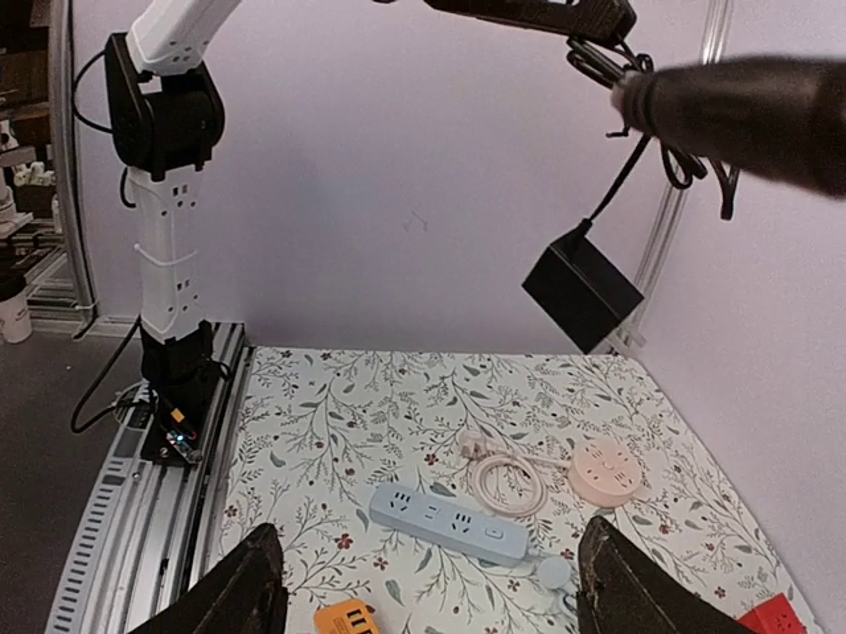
what's the forward distance to the white power strip at pixel (430, 518) from the fingertips along the gripper's axis
The remaining forward travel before the fingers are even with the white power strip at pixel (430, 518) is 10 inches.
